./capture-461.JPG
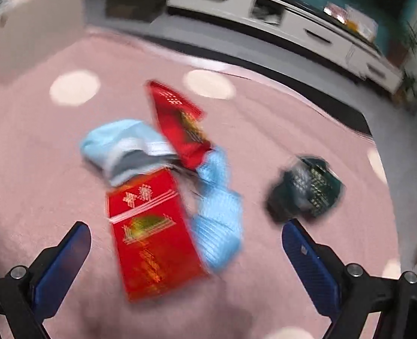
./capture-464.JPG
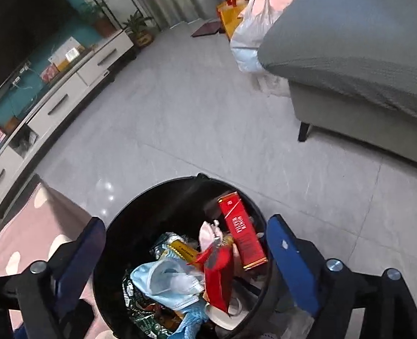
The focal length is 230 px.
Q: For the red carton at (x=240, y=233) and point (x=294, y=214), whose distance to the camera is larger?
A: Point (x=294, y=214).
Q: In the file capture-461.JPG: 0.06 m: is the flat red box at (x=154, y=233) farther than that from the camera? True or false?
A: True.
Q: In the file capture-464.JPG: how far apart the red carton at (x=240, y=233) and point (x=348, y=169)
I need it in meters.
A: About 0.57 m.
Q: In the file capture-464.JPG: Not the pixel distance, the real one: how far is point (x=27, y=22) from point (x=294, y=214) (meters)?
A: About 2.31 m.
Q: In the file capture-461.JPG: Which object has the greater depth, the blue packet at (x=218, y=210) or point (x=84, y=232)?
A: The blue packet at (x=218, y=210).
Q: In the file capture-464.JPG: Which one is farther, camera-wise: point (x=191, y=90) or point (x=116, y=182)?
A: Point (x=191, y=90).
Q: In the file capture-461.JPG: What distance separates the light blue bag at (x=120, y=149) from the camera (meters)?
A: About 0.16 m.
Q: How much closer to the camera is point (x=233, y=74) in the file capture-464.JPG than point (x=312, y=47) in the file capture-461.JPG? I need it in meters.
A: 0.28 m.
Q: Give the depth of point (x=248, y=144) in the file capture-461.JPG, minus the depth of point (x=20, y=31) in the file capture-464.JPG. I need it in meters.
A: -0.94 m.
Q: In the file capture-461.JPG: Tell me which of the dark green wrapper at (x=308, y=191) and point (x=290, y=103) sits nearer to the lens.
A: The dark green wrapper at (x=308, y=191).
